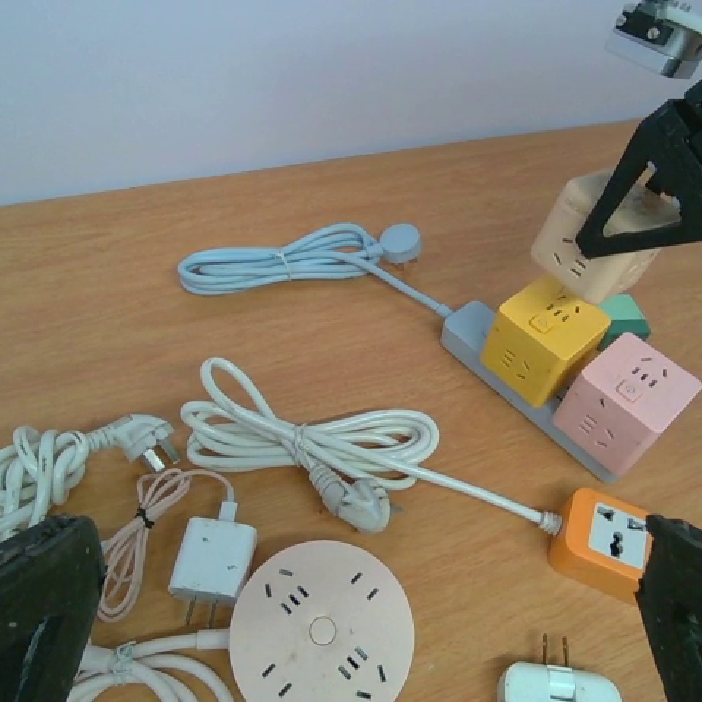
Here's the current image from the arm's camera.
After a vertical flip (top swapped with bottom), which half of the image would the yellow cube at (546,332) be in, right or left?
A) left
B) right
B)
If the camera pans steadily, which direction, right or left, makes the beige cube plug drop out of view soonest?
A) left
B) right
A)
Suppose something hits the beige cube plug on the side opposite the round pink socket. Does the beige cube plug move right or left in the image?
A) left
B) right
A)
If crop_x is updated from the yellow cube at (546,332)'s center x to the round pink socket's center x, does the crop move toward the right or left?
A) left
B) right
A)
